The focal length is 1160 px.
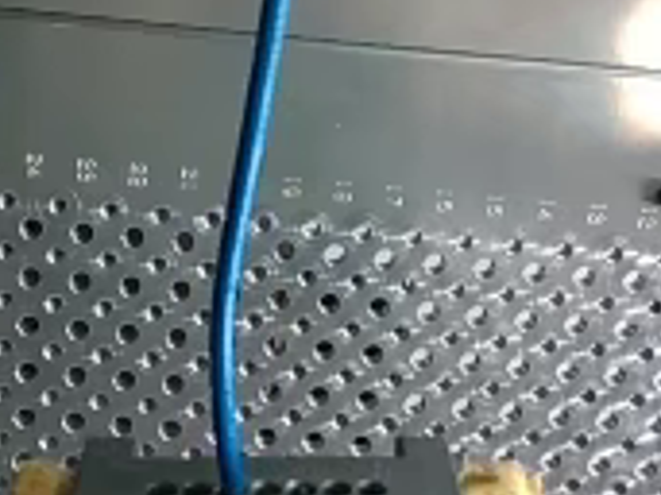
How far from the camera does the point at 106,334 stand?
446 mm

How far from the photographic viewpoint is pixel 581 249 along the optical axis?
1.470ft

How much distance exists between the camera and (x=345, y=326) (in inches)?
17.90

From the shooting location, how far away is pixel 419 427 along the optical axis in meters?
0.469

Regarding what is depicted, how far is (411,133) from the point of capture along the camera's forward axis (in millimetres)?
430

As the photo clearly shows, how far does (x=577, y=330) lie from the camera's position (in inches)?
18.42

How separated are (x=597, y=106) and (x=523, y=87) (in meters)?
0.028

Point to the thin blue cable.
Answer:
(241,222)

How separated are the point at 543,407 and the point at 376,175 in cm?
12.3

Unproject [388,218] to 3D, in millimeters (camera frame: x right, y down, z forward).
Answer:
(21, -11, 437)

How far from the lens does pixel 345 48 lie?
1.384 feet

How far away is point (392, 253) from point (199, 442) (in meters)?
0.107

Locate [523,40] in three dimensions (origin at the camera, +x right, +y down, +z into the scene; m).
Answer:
(0.068, -0.073, 0.426)

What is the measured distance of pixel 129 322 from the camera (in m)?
0.446

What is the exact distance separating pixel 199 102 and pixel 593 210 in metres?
0.151
